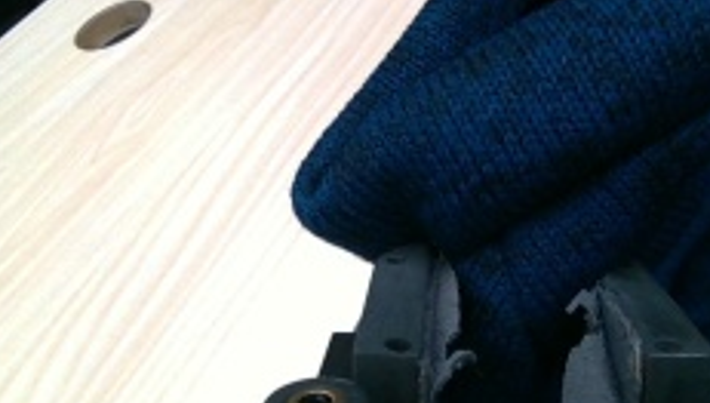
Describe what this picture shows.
A robot gripper with worn grey pads is positioned at a folded dark blue knitted cloth beside a pale wooden surface with a round hole in it.

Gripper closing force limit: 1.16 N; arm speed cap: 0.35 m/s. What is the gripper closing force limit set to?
1.16 N

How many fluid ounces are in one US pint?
16 fluid ounces

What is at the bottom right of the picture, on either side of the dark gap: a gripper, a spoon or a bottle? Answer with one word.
Gripper

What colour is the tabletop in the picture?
The tabletop is a pale, light wood colour.

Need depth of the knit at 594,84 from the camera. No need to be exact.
9cm

